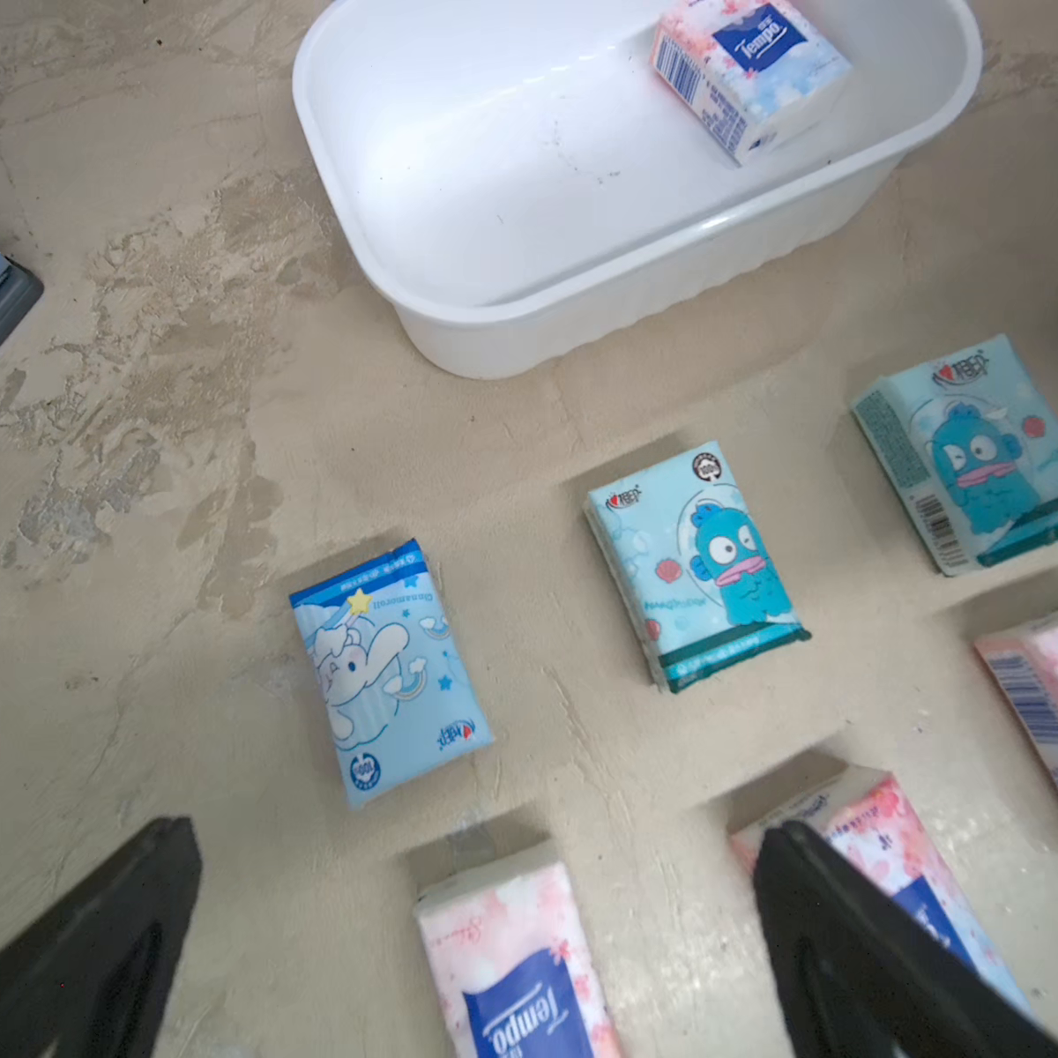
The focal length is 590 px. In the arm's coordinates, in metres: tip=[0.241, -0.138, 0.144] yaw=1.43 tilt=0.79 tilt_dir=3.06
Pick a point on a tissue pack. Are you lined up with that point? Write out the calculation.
Tissue pack: pixel (999, 490)
Going straight down, the gripper lands at: (501, 779)
Gap right in the picture ~ 0.174 m
Gap up in the picture ~ 0.088 m
Picture right, in the arm's axes = (cos(yaw), sin(yaw)) = (cos(1.43), sin(1.43)) = (0.140, 0.990)
Picture up, in the arm's axes = (-sin(yaw), cos(yaw)) = (-0.990, 0.140)
Move = gap right * picture right + gap up * picture up = 0.174 * (0.140, 0.990) + 0.088 * (-0.990, 0.140) = (-0.063, 0.185) m
New position = tip + move = (0.241, -0.138) + (-0.063, 0.185) = (0.178, 0.047) m
Distance to move = sqrt((-0.063)**2 + 0.185**2) = 0.195 m
Lined up (within 0.02 m)? 0.195 >= 0.02, so no
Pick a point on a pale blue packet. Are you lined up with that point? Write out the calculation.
Pale blue packet: pixel (406, 718)
Going straight down, the gripper lands at: (501, 779)
Gap right in the picture ~ -0.031 m
Gap up in the picture ~ 0.019 m
Picture right, in the arm's axes = (cos(yaw), sin(yaw)) = (cos(1.43), sin(1.43)) = (0.140, 0.990)
Picture up, in the arm's axes = (-sin(yaw), cos(yaw)) = (-0.990, 0.140)
Move = gap right * picture right + gap up * picture up = -0.031 * (0.140, 0.990) + 0.019 * (-0.990, 0.140) = (-0.023, -0.028) m
New position = tip + move = (0.241, -0.138) + (-0.023, -0.028) = (0.218, -0.166) m
Distance to move = sqrt((-0.023)**2 + (-0.028)**2) = 0.036 m
Lined up (within 0.02 m)? 0.036 >= 0.02, so no
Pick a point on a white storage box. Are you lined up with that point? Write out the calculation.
White storage box: pixel (540, 204)
Going straight down, the gripper lands at: (501, 779)
Gap right in the picture ~ 0.022 m
Gap up in the picture ~ 0.232 m
Picture right, in the arm's axes = (cos(yaw), sin(yaw)) = (cos(1.43), sin(1.43)) = (0.140, 0.990)
Picture up, in the arm's axes = (-sin(yaw), cos(yaw)) = (-0.990, 0.140)
Move = gap right * picture right + gap up * picture up = 0.022 * (0.140, 0.990) + 0.232 * (-0.990, 0.140) = (-0.227, 0.054) m
New position = tip + move = (0.241, -0.138) + (-0.227, 0.054) = (0.014, -0.084) m
Distance to move = sqrt((-0.227)**2 + 0.054**2) = 0.233 m
Lined up (within 0.02 m)? 0.233 >= 0.02, so no
